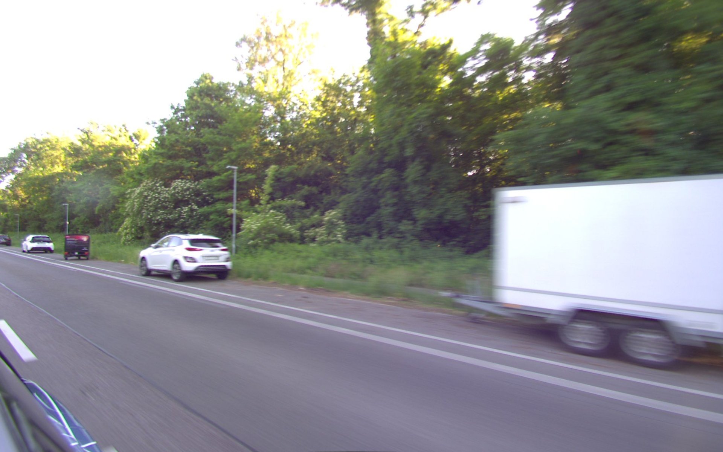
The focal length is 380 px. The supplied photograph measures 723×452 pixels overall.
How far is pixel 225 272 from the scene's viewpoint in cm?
1318

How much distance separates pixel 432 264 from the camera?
13.9 metres

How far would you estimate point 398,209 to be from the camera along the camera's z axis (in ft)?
60.3

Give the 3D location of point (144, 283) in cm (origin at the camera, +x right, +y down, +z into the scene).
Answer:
(-683, 185, 1213)

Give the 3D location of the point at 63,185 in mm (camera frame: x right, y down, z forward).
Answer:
(-49396, -6381, 63436)

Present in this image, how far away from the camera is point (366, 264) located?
15513 millimetres

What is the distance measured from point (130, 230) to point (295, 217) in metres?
16.5

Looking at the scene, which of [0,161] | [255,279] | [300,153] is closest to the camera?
[255,279]

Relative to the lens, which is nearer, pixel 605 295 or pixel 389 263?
pixel 605 295

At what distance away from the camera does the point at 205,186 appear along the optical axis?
87.6 feet

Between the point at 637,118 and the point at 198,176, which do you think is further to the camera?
the point at 198,176

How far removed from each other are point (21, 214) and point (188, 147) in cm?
7302

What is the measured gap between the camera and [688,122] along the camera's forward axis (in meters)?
8.66

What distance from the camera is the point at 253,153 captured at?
27.0m

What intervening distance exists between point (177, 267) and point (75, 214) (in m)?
54.4

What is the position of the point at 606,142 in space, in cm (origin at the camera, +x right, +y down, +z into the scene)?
(617, -198, 926)

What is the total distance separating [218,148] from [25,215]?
7808 centimetres

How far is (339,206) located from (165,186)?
1462 cm

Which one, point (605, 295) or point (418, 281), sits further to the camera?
point (418, 281)

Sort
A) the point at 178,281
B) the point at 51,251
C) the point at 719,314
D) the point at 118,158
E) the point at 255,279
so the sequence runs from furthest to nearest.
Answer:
the point at 118,158 > the point at 51,251 > the point at 255,279 > the point at 178,281 > the point at 719,314

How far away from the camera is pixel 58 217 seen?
58.1 m

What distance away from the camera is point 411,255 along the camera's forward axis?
610 inches

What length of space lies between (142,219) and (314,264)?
57.6 feet
